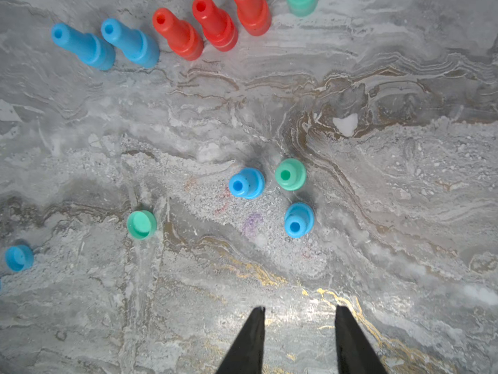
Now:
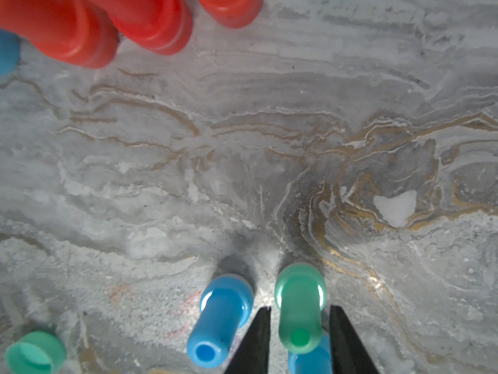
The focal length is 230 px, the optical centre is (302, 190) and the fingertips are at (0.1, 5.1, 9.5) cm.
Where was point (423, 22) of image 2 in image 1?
[351, 23]
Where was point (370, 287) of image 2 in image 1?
[335, 177]
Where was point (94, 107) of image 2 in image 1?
[189, 79]
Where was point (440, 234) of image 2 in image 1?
[375, 140]
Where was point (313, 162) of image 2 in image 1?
[298, 100]
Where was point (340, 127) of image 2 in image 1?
[312, 80]
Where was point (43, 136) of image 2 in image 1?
[163, 95]
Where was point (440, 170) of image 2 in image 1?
[369, 101]
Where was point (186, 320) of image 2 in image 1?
[226, 202]
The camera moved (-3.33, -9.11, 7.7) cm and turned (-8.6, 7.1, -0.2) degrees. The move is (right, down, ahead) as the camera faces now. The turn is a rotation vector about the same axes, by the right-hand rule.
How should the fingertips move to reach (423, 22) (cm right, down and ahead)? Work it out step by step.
In image 1: (351, 23)
Lens distortion: small
Corrected for the turn = (351, 23) rotated by (8.6, -7.1, 0.2) degrees = (327, -32)
Disparity in x = 327 − 423 = -96 px
Pixels from centre = 327 − 302 = 25 px
Depth = (focal length × move right − pixels from centre × move ahead) / disparity = (230 × (-3.33) − 25 × 7.7) / (-96) = (-765.9 − 192.5) / (-96) = -958.4 / (-96) = 10.0 cm
Right of the camera ≈ 5.3 cm
Down from the camera ≈ -6.8 cm
From the fingertips = (right, down, depth) − fingertips = (5.3, -6.8, 10.0) − (0.1, 5.1, 9.5) = (5.2, -11.9, 0.5) cm
Between the fingers? no
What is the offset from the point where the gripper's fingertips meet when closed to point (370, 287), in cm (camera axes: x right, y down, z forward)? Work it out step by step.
In image 1: (335, 177)
Lens distortion: small
Corrected for the turn = (335, 177) rotated by (8.6, -7.1, 0.2) degrees = (307, 142)
Disparity in y = 142 − 287 = -145 px
Pixels from centre = 142 − 190 = -48 px
Depth = (focal length × move down − pixels from centre × move ahead) / disparity = (230 × (-9.11) − (-48) × 7.7) / (-145) = (-2095.3 − (-369.6)) / (-145) = -1725.7 / (-145) = 11.9 cm
Right of the camera ≈ 3.5 cm
Down from the camera ≈ 4.7 cm
From the fingertips = (right, down, depth) − fingertips = (3.5, 4.7, 11.9) − (0.1, 5.1, 9.5) = (3.4, -0.4, 2.4) cm
Between the fingers? no
